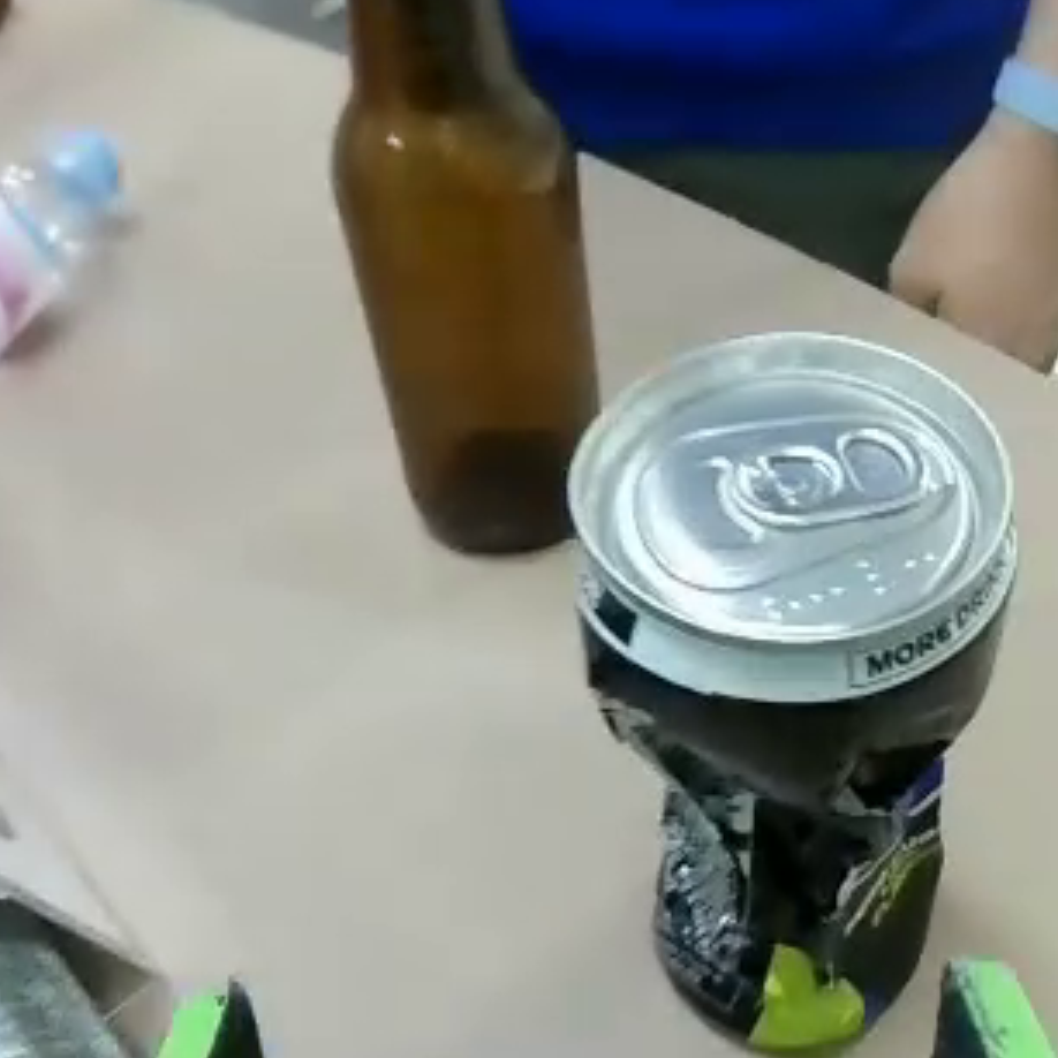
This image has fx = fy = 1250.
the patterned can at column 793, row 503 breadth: 2 inches.
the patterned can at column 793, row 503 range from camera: 6 inches.
